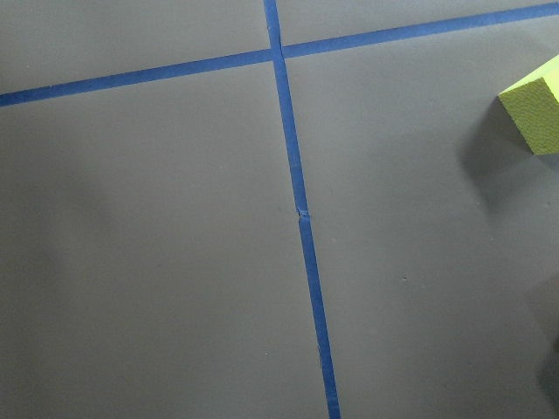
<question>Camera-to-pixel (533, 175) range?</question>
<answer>13.4 inches.</answer>
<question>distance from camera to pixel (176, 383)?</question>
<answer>13.9 inches.</answer>
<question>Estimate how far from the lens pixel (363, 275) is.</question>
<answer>13.6 inches.</answer>
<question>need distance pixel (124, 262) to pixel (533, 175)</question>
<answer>13.8 inches.</answer>
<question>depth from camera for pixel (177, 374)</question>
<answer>13.9 inches.</answer>
